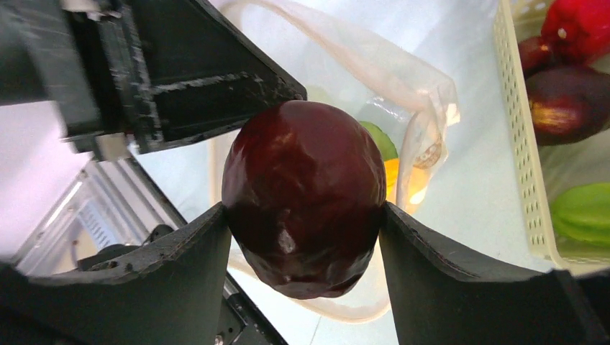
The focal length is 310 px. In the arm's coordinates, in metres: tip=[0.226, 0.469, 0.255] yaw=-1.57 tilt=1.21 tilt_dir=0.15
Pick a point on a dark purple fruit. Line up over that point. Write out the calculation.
Dark purple fruit: at (303, 177)
Spot straight below the gripper: (306, 209)
Offset right in the image ~ 0.016 m
Offset up in the image ~ 0.003 m
Image right, in the arm's axes = (cos(yaw), sin(yaw)) = (cos(-1.57), sin(-1.57)) = (0.001, -1.000)
Image up, in the arm's axes = (-sin(yaw), cos(yaw)) = (1.000, 0.001)
Move = offset right * image right + offset up * image up = 0.016 * (0.001, -1.000) + 0.003 * (1.000, 0.001) = (0.003, -0.016) m
Target = tip + move = (0.226, 0.469) + (0.003, -0.016) = (0.229, 0.453) m
Length of the move = sqrt(0.003**2 + (-0.016)**2) = 0.016 m
Lined up before the move (within 0.02 m)? 0.016 < 0.02, so yes
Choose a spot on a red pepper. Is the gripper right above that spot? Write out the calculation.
Red pepper: at (575, 31)
Spot straight below the gripper: (306, 209)
Offset right in the image ~ 0.205 m
Offset up in the image ~ 0.189 m
Image right, in the arm's axes = (cos(yaw), sin(yaw)) = (cos(-1.57), sin(-1.57)) = (0.001, -1.000)
Image up, in the arm's axes = (-sin(yaw), cos(yaw)) = (1.000, 0.001)
Move = offset right * image right + offset up * image up = 0.205 * (0.001, -1.000) + 0.189 * (1.000, 0.001) = (0.189, -0.205) m
Target = tip + move = (0.226, 0.469) + (0.189, -0.205) = (0.415, 0.264) m
Length of the move = sqrt(0.189**2 + (-0.205)**2) = 0.279 m
Lined up (within 0.02 m)? 0.279 >= 0.02, so no
